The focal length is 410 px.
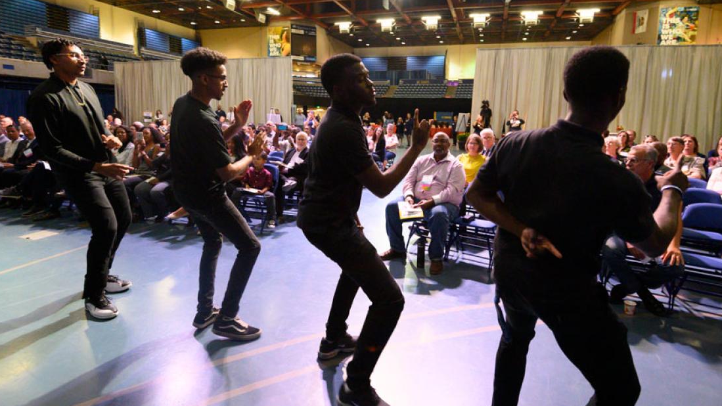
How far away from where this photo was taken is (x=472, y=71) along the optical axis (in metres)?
24.6

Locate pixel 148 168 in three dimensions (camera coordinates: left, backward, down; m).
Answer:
(3.38, -6.70, -0.54)

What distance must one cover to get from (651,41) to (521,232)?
17.8 metres

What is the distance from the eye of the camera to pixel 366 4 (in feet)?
58.6

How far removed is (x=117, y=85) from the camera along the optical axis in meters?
18.5

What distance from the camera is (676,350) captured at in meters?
2.70

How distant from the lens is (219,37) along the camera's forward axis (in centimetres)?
2396

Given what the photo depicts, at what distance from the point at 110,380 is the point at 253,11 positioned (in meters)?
20.2

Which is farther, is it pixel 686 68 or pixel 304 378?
pixel 686 68

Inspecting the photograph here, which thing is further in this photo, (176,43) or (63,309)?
(176,43)

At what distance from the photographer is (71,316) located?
124 inches

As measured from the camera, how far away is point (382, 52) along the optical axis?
26.5m

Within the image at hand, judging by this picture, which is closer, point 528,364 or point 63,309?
point 528,364

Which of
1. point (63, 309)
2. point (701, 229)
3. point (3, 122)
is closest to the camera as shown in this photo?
point (63, 309)

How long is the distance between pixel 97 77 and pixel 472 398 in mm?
20959

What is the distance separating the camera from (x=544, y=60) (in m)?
11.6

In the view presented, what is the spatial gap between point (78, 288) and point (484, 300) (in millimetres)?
3525

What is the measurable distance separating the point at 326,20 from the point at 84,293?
19.8m

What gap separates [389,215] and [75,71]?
3.03 m

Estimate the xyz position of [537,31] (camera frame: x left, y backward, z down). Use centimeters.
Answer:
(-900, -2082, -872)

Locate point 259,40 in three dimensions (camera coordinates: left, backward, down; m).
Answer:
(5.46, -22.78, -8.81)

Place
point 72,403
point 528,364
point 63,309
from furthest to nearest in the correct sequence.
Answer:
point 63,309 → point 528,364 → point 72,403

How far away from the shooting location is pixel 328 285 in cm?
377
